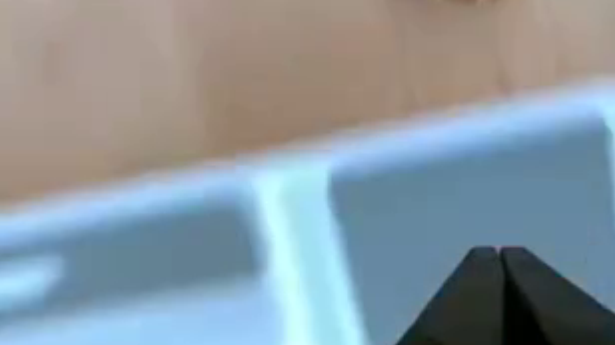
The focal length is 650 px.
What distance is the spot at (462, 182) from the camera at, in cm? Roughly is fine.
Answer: That's 21cm.
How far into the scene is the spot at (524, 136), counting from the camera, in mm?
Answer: 203mm from the camera.
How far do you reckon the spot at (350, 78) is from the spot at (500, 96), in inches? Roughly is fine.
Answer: Around 2in, point to point.
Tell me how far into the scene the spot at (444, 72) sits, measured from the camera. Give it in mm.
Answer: About 200mm.
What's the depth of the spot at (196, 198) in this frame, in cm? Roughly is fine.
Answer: It's about 22cm away.
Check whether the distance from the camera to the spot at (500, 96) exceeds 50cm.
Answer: No.
